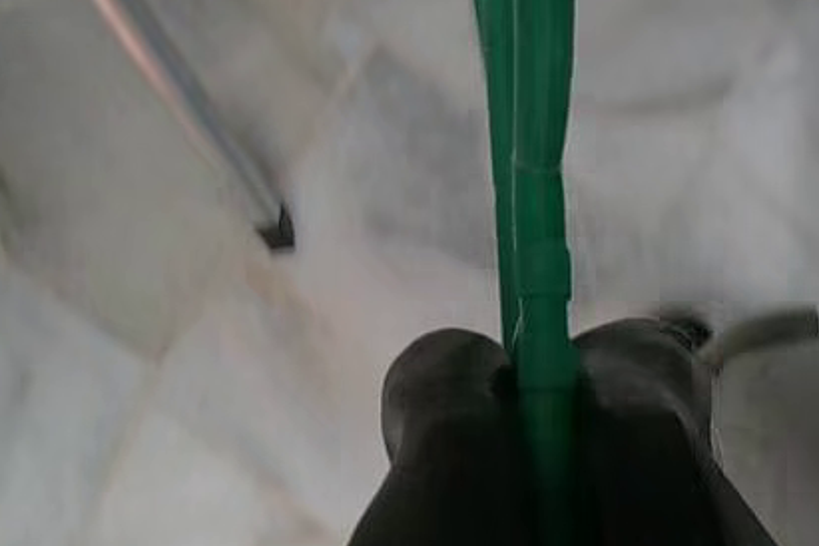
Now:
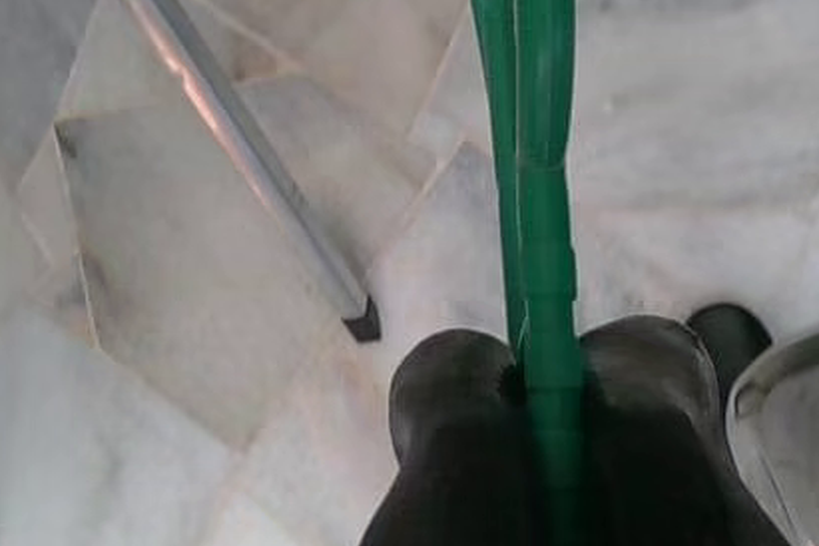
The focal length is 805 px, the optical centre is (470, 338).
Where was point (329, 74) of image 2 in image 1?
out of view
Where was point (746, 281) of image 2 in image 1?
[652, 189]
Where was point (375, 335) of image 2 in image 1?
[288, 244]
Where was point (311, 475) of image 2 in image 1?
[226, 385]
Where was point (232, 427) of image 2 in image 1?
[144, 339]
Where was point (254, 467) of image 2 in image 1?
[168, 379]
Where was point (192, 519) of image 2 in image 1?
[106, 432]
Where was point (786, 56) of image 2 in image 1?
out of view
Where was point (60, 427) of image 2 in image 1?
out of view
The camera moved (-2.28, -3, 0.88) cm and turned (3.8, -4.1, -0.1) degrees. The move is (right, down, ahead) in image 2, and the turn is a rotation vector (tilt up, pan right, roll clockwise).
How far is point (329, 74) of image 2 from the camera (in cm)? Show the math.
Same point in image 1: out of view, so can't triangulate
Estimated depth ~ 63.7 cm
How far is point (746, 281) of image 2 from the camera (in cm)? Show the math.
Same point in image 1: (652, 189)
Lens distortion: small
Without the rotation = (652, 189) rotated by (-3.8, 4.1, 0.1) degrees = (712, 242)
Shift in y = 242 - 281 = -39 px
Pixels from centre = 242 - 338 = -96 px
Depth = (focal length * move down - pixels from centre * move ahead) / shift = (805 * (-3) - (-96) * 0.88) / (-39) = (-2415 - (-84.48)) / (-39) = -2330.52 / (-39) = 59.8 cm
